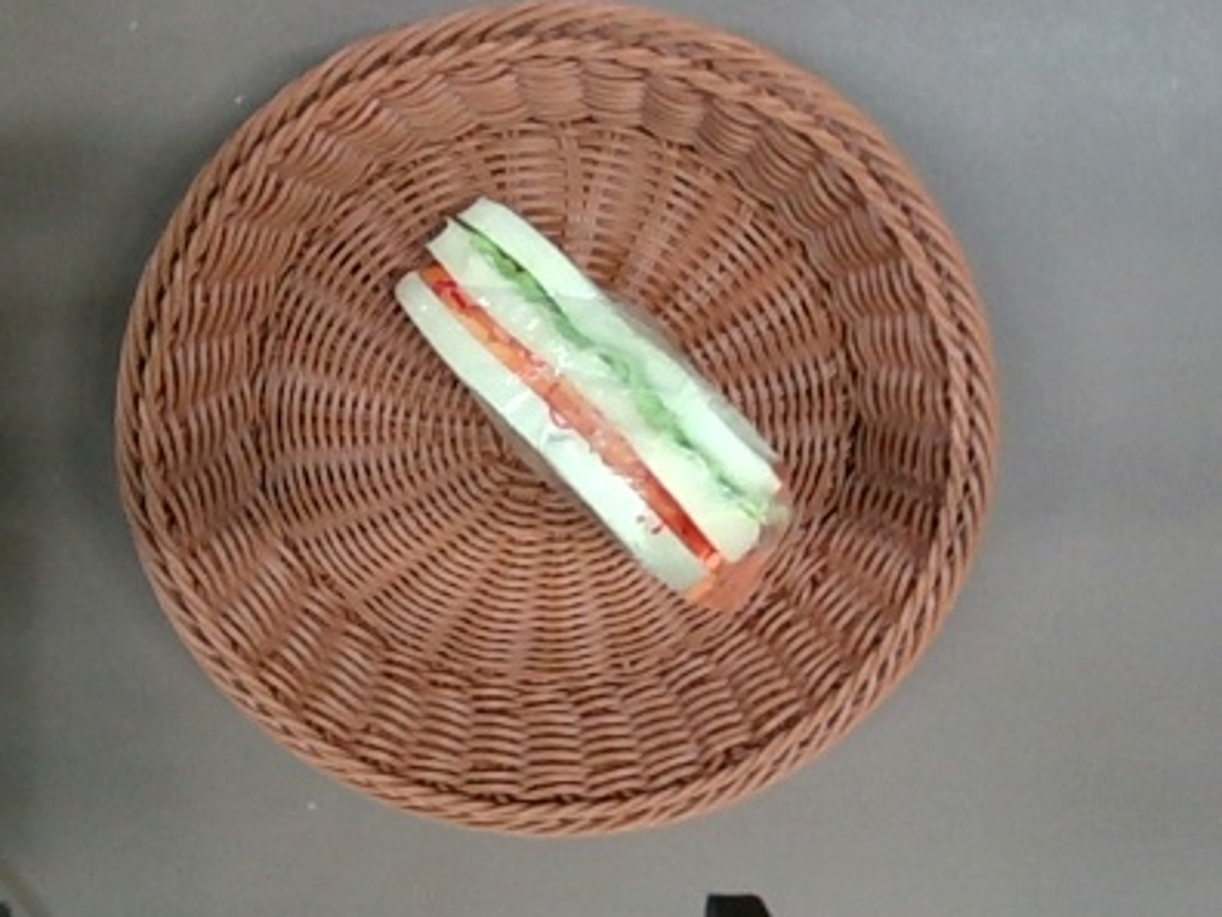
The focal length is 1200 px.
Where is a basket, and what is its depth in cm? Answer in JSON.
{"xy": [319, 612], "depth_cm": 45.7}
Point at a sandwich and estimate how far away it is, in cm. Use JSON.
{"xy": [597, 402], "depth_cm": 34.7}
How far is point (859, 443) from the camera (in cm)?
43.5
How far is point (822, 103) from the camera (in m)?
0.357
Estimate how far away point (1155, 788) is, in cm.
50.0
